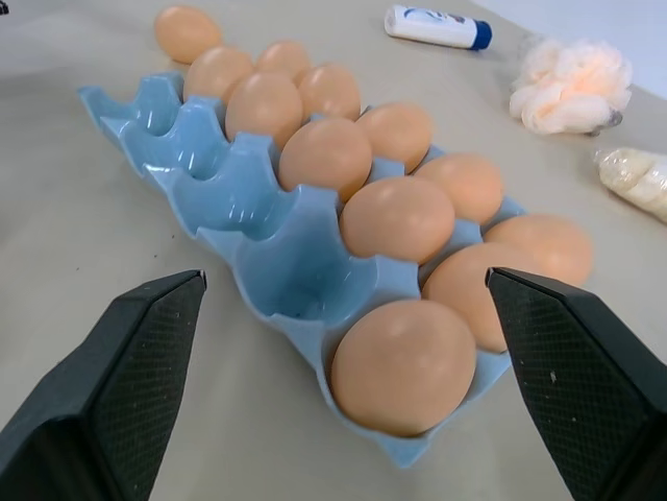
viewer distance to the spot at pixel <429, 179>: 20.4 centimetres.
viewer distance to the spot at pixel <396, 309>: 13.6 centimetres.
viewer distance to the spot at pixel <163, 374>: 7.6 centimetres.
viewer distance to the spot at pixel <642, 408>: 5.5 centimetres.
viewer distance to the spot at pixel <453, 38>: 49.0 centimetres.
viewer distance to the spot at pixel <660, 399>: 5.5 centimetres.
